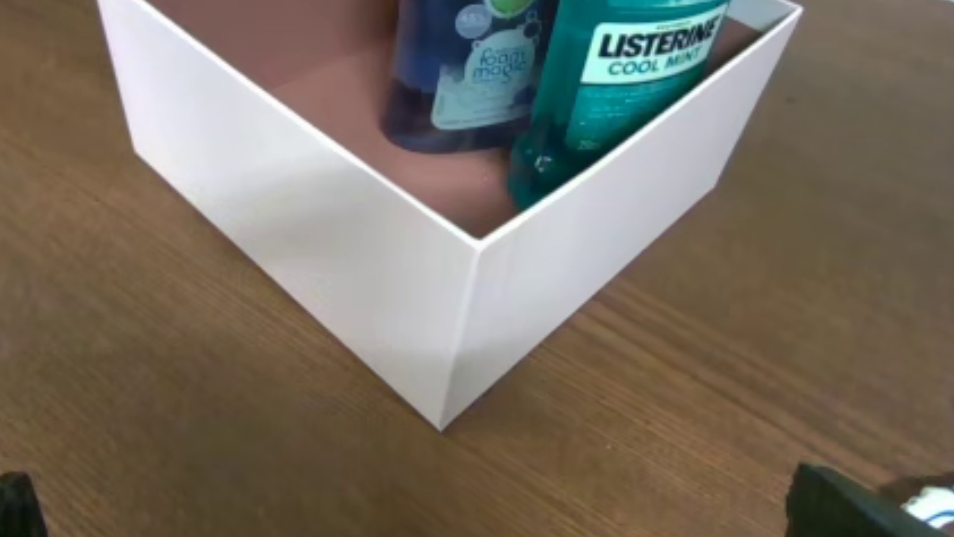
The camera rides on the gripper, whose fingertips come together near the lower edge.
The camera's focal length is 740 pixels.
The soap box at [440, 277] sits 10.8 centimeters from the gripper's fingertips.
